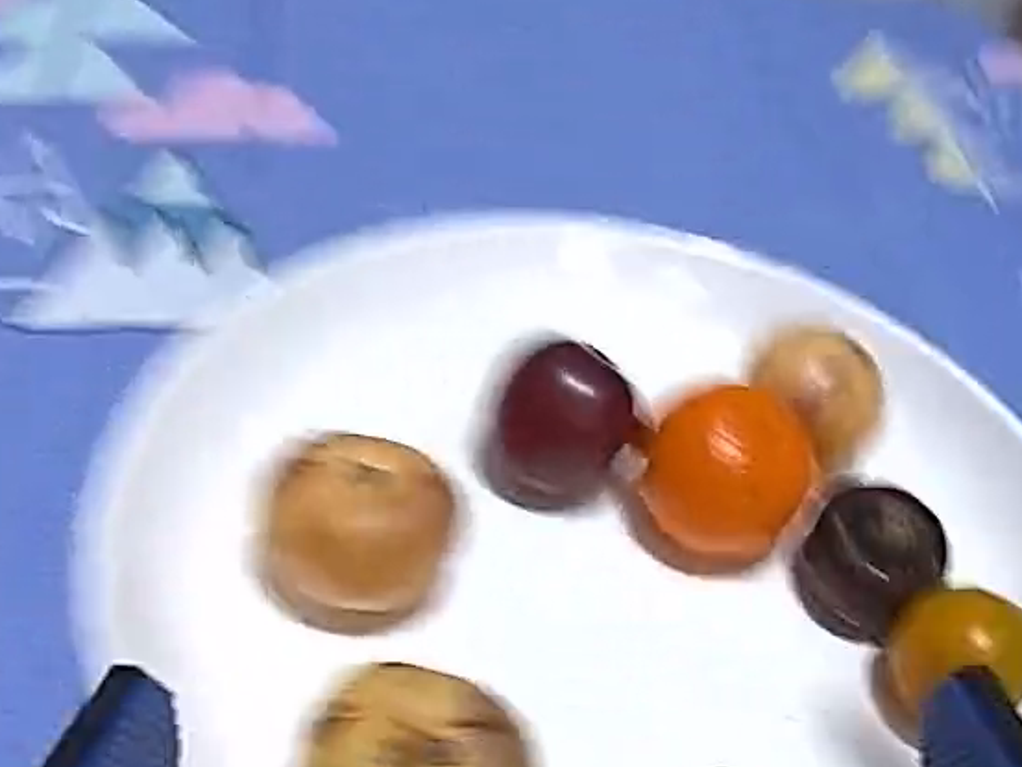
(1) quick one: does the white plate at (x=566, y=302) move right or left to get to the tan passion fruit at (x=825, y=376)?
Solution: right
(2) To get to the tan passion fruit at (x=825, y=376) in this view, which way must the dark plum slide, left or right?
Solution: right
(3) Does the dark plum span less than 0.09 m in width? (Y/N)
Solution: Y
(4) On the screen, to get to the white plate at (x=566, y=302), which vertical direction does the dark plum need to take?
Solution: up
